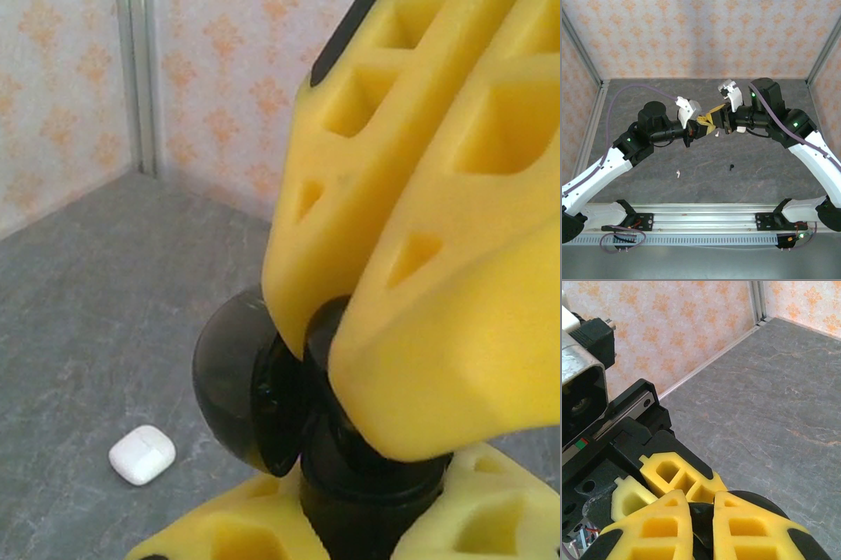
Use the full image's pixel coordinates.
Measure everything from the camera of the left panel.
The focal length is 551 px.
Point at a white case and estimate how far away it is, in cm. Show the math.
Location: (141, 454)
Opposite edges: (126, 436), (158, 474)
Size in the image = √((158 − 126)² + (474 − 436)²) = 50 px
Actual size ≈ 4.3 cm
Depth = focal length × actual size / size in the image = 551 × 4.3 / 50 = 47.4 cm
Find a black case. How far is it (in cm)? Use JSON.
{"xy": [338, 480], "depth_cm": 7.0}
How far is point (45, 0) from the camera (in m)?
0.62
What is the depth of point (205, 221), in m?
0.76
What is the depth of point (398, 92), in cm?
6.4
